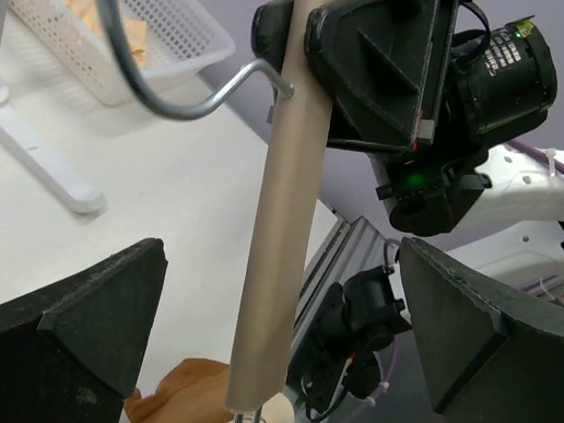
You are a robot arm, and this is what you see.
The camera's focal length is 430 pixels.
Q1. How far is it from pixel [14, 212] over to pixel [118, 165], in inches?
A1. My estimate is 5.7 inches.

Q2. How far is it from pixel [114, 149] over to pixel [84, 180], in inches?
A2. My estimate is 3.5 inches.

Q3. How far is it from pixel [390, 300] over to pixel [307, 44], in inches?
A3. My estimate is 16.9 inches.

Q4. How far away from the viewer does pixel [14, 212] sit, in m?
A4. Roughly 0.451 metres from the viewpoint.

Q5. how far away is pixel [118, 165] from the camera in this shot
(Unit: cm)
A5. About 56.5 centimetres from the camera.

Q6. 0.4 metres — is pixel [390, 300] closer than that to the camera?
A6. No.

